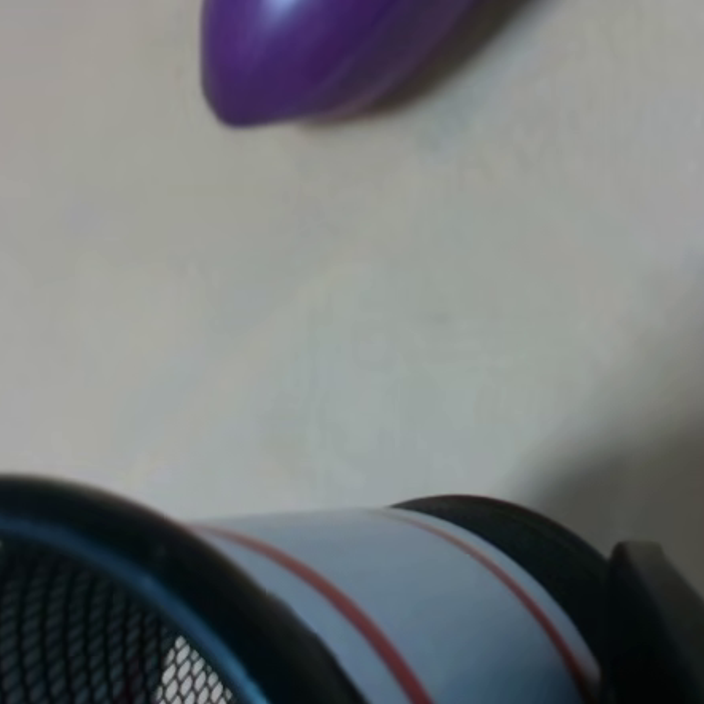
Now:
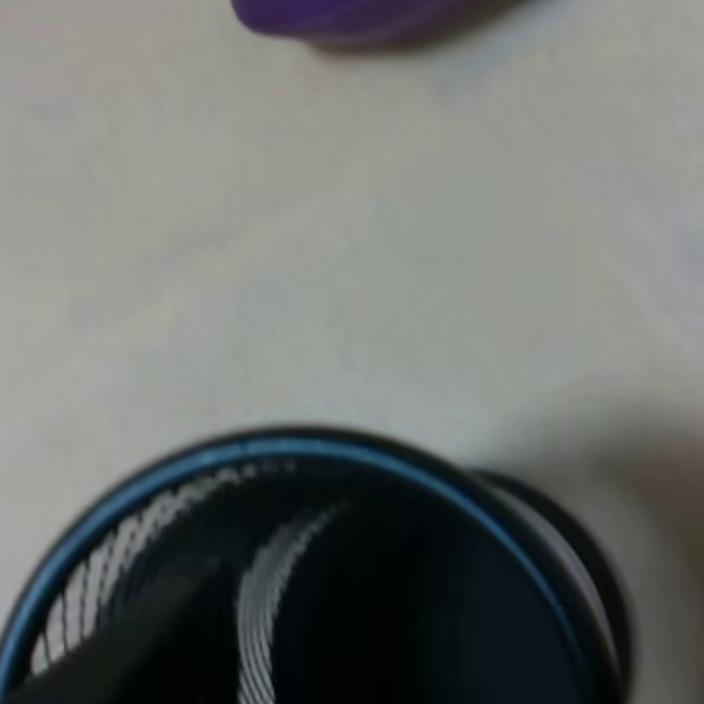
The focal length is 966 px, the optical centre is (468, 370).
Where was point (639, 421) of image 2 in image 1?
[675, 463]
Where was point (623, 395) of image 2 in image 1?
[655, 438]
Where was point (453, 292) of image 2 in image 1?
[470, 353]
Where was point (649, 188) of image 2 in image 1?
[652, 219]
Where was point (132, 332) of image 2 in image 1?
[180, 431]
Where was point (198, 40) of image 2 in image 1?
[192, 136]
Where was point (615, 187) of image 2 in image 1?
[617, 222]
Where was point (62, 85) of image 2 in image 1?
[78, 201]
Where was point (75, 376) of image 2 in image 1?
[137, 479]
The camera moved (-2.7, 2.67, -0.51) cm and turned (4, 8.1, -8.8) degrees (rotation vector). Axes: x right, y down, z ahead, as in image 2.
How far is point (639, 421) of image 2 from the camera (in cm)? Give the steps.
Same point in image 1: (675, 463)
Lens distortion: small
With the camera's turn undone = (675, 463) rotated by (-4, -8.1, 8.8) degrees = (516, 549)
Shift in y = 549 - 421 = 128 px
Pixels from centre = 549 - 370 = 179 px
Depth = (focal length * move down - pixels from centre * move ahead) / shift = (966 * 2.67 - 179 * (-0.51)) / 128 = (2579.22 - (-91.29)) / 128 = 2670.51 / 128 = 20.9 cm
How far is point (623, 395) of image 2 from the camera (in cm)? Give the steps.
Same point in image 1: (655, 438)
Lens distortion: small
With the camera's turn undone = (655, 438) rotated by (-4, -8.1, 8.8) degrees = (500, 522)
Shift in y = 522 - 395 = 127 px
Pixels from centre = 522 - 370 = 152 px
Depth = (focal length * move down - pixels from centre * move ahead) / shift = (966 * 2.67 - 152 * (-0.51)) / 127 = (2579.22 - (-77.52)) / 127 = 2656.74 / 127 = 20.9 cm
